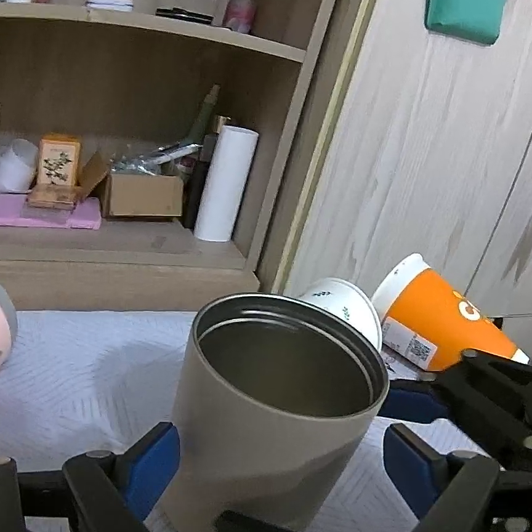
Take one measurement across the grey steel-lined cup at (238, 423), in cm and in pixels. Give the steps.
Physical size ≈ 6.4 cm
Edges: (173, 409), (355, 449)
Apparent size = √((355 - 173)² + (449 - 409)²) = 186 px
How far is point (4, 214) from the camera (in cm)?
57.7
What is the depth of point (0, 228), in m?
0.567
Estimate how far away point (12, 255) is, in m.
0.530
